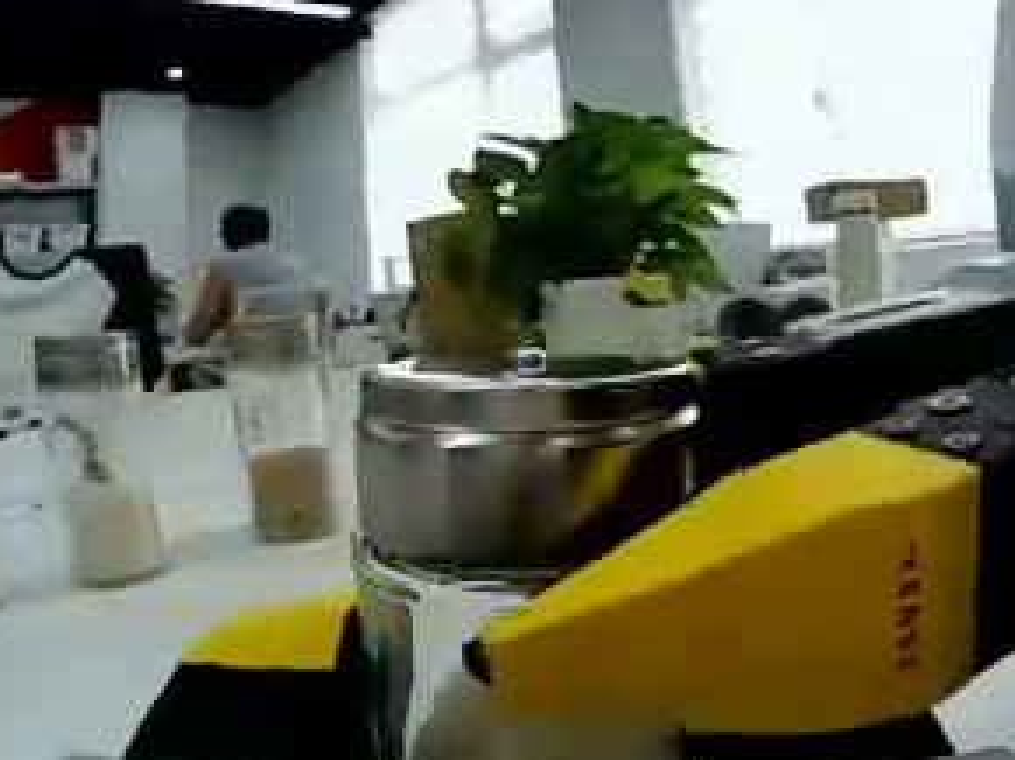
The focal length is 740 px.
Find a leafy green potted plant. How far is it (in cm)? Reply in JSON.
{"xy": [582, 229], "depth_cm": 90.9}
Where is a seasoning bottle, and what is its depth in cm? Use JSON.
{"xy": [85, 369], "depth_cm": 28.1}
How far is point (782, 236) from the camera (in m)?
2.471
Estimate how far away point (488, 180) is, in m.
0.985
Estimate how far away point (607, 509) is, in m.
0.076
